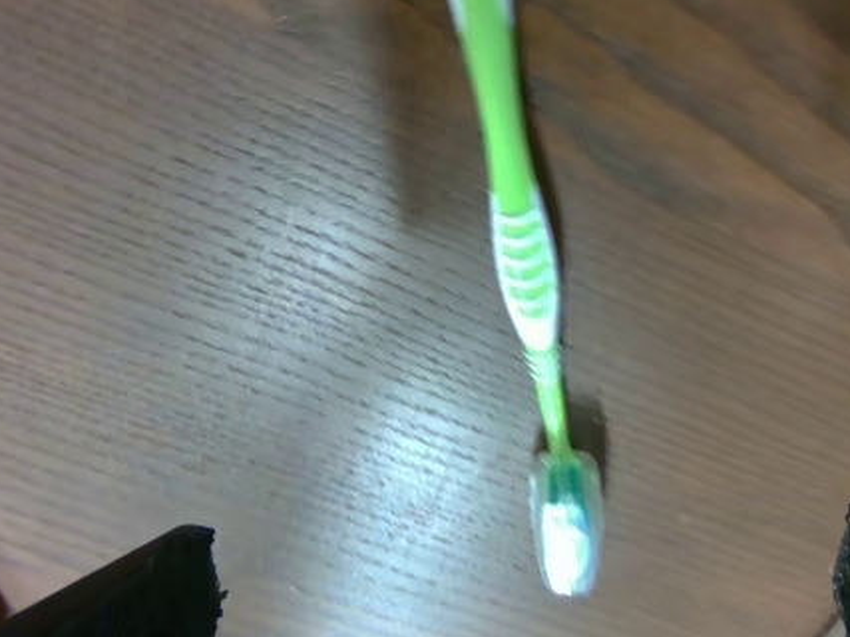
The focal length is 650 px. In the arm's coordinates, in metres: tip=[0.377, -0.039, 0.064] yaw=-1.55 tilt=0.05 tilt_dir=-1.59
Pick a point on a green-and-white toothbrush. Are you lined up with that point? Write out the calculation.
Green-and-white toothbrush: pixel (490, 30)
Where the gripper would land: (497, 326)
Offset right in the image ≈ -0.002 m
Offset up in the image ≈ 0.069 m
Image right, in the arm's axes = (cos(yaw), sin(yaw)) = (cos(-1.55), sin(-1.55)) = (0.021, -1.000)
Image up, in the arm's axes = (-sin(yaw), cos(yaw)) = (1.000, 0.021)
Move = offset right * image right + offset up * image up = -0.002 * (0.021, -1.000) + 0.069 * (1.000, 0.021) = (0.069, 0.003) m
Goal = tip + move = (0.377, -0.039) + (0.069, 0.003) = (0.446, -0.036) m
Distance to move = sqrt(0.069^2 + 0.003^2) = 0.069 m
Lined up (within 0.02 m)? 0.069 >= 0.02, so no
